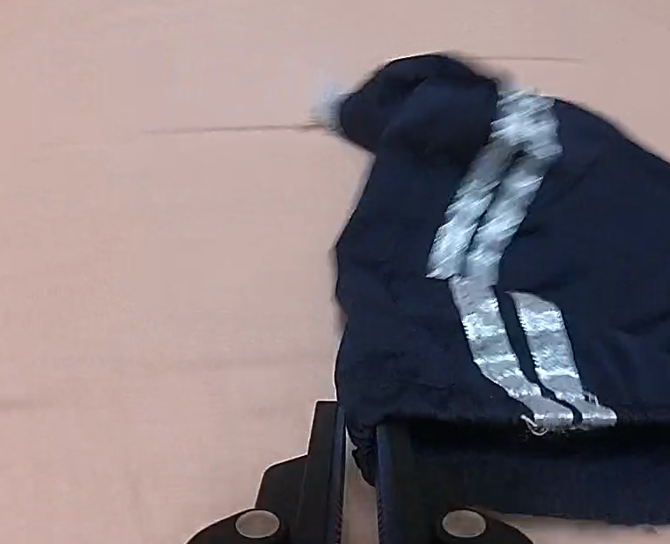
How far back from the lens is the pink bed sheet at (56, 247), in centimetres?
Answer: ~19.5 cm
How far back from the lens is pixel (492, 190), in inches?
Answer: ~8.1 in
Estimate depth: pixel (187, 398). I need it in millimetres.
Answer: ~172 mm
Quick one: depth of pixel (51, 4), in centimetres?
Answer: ~27.8 cm
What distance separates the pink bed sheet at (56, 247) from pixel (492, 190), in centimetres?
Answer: ~17.3 cm
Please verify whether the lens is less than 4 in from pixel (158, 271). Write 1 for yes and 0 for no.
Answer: 0
